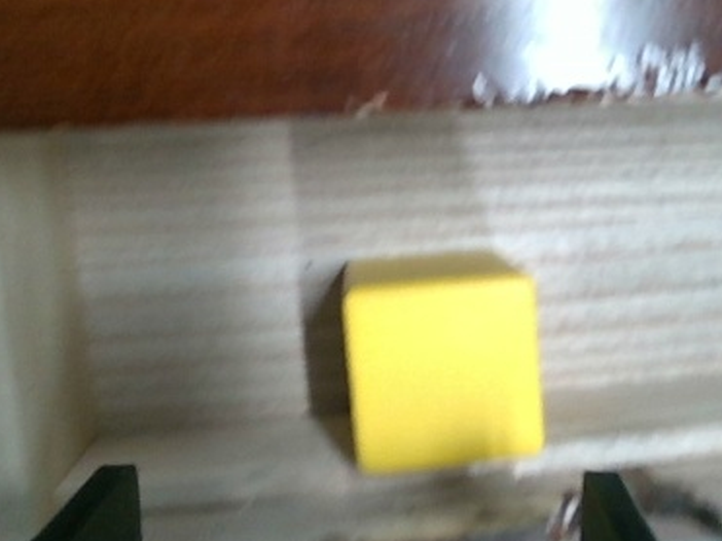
Operator: In your own frame, how far and which ways do you need to move to touch the block in m?
Robot: Estimate: 0.017 m right, 0.024 m up and 0.041 m forward.
